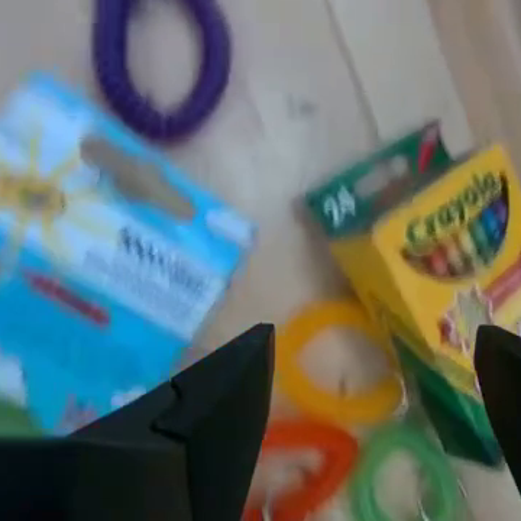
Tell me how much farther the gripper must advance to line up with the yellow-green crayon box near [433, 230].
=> Roughly 5.1 cm
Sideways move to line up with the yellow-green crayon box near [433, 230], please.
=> Right by 2.2 cm
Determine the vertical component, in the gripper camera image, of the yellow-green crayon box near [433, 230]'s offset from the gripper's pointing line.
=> Up by 1.2 cm
